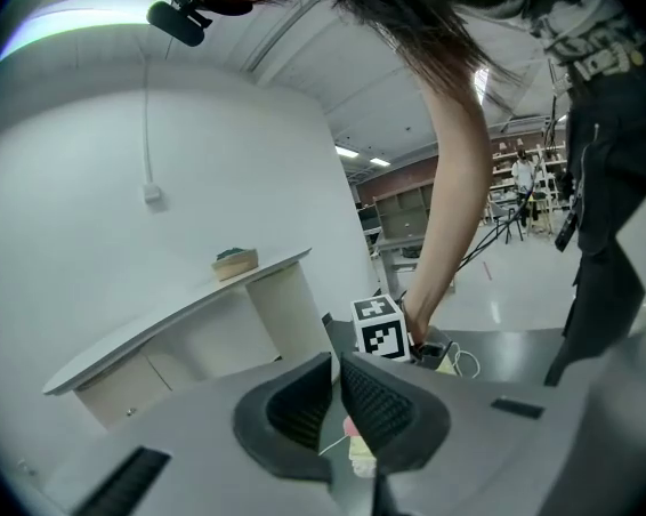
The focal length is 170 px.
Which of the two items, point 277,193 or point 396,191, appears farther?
point 396,191

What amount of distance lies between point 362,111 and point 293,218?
8.195 feet

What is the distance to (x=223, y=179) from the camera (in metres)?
1.025

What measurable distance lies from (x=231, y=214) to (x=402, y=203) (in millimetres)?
1940

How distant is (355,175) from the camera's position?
4.865m

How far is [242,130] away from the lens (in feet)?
3.734

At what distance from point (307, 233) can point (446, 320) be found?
153.9 centimetres

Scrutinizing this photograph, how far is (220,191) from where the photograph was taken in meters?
1.012

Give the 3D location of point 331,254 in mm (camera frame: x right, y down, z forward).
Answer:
(85, -40, 1713)

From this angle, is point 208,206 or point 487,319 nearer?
point 208,206

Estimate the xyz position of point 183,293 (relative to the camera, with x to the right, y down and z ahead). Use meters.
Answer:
(-0.773, 0.189, 0.792)

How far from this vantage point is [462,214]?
0.169 m

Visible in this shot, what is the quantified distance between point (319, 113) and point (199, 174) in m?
1.807

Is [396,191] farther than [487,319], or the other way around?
[396,191]

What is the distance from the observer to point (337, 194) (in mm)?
1913

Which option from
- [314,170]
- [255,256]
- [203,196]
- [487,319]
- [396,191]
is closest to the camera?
[255,256]

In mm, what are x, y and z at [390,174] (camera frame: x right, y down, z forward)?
(2096, -2656, 4873)

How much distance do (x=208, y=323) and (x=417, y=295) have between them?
3.538 ft

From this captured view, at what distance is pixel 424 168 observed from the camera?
4.336 m

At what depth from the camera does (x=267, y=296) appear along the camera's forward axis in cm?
71.3

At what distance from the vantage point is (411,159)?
14.858 ft

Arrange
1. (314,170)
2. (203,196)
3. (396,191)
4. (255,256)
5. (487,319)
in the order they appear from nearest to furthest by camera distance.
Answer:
(255,256), (203,196), (487,319), (314,170), (396,191)

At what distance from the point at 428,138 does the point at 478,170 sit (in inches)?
208.44
